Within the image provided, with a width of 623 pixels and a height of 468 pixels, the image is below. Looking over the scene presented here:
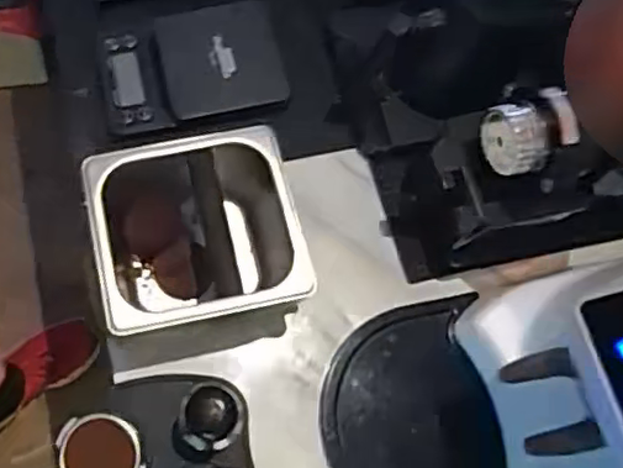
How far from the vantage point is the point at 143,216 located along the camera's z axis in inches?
25.87

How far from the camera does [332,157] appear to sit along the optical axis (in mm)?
761

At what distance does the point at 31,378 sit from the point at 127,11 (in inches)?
31.30

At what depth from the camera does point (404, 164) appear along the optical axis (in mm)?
746

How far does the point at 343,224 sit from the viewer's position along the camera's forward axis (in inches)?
29.52

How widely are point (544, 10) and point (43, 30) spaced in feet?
3.098

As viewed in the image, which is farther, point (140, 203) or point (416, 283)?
point (416, 283)

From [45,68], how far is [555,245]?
1170 mm

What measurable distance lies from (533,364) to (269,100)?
0.337 m

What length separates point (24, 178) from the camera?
154.5 centimetres

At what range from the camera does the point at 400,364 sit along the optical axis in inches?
27.76

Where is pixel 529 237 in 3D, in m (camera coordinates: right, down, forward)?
(0.201, 0.001, 0.724)

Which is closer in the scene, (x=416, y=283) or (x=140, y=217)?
(x=140, y=217)

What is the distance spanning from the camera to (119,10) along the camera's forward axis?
752 millimetres

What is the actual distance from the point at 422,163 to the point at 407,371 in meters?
0.202

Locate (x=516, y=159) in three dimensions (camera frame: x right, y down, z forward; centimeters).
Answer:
(15.6, -6.0, 58.9)

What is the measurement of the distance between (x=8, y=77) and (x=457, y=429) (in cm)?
123.2

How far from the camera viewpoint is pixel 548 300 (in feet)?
2.239

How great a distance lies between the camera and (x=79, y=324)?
1.300 m

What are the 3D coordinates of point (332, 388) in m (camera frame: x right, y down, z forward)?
(0.015, 0.142, 0.693)
